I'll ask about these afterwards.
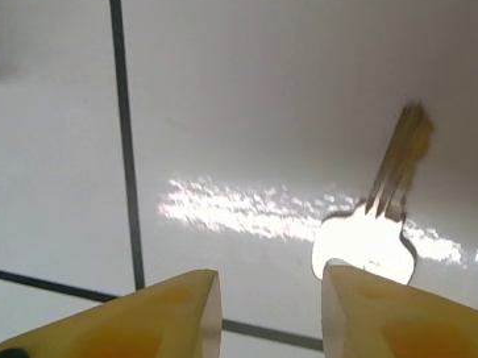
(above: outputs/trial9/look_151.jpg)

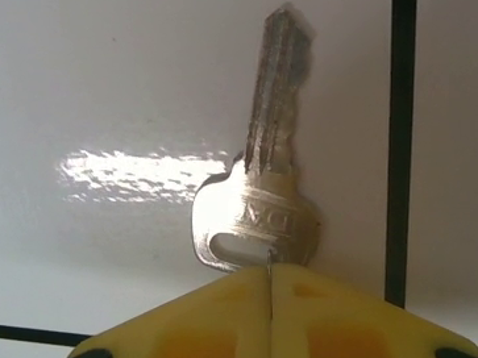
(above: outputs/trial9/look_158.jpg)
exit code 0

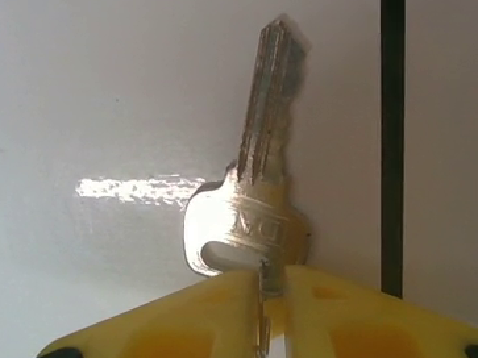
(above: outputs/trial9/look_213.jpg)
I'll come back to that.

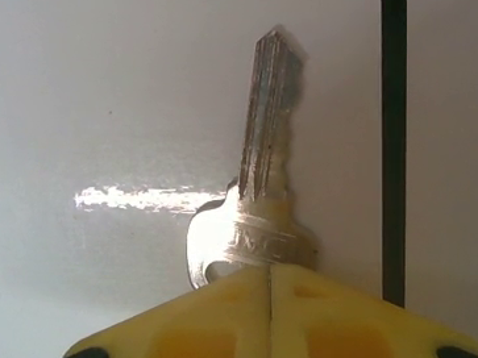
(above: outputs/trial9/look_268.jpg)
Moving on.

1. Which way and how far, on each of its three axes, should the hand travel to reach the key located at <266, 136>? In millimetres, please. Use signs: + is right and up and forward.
(-1, 26, 12)
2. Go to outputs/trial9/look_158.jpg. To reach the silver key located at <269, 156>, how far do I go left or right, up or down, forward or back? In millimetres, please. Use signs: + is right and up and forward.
(0, 20, 14)
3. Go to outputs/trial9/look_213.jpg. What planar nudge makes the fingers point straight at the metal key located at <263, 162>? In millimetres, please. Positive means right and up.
(-1, 19)
